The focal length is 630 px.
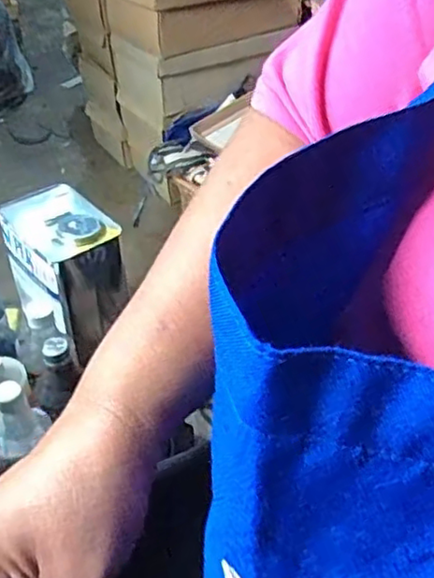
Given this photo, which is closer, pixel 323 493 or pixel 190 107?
pixel 323 493

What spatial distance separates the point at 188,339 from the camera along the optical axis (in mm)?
281

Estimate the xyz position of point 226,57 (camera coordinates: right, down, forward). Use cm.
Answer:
(1.8, -41.5, 110.9)

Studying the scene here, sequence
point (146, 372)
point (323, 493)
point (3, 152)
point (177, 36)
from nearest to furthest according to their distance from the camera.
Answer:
point (323, 493) → point (146, 372) → point (177, 36) → point (3, 152)

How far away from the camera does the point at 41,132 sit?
1.484 meters

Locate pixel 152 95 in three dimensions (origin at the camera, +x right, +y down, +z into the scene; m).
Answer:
(-0.114, -0.350, 1.133)

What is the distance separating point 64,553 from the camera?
24.2 cm

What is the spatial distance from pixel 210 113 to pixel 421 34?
0.947 meters

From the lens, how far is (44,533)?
0.793 feet

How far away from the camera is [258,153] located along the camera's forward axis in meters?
0.304

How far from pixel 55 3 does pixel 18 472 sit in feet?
7.272

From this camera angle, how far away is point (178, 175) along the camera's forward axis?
110.5 centimetres

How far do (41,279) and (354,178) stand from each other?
2.321 ft

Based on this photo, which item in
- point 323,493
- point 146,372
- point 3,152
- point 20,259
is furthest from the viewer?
point 3,152

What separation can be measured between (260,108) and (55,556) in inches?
8.77

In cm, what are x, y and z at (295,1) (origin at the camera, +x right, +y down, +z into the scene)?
(14.5, -53.4, 113.5)

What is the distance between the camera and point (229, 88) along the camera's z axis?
1141mm

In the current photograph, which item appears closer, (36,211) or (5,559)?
(5,559)

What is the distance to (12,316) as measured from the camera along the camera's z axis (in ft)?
3.363

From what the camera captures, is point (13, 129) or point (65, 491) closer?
point (65, 491)

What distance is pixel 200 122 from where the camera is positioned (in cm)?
113.1

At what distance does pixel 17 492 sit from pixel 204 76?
96.8 cm

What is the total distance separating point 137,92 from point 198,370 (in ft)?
3.141
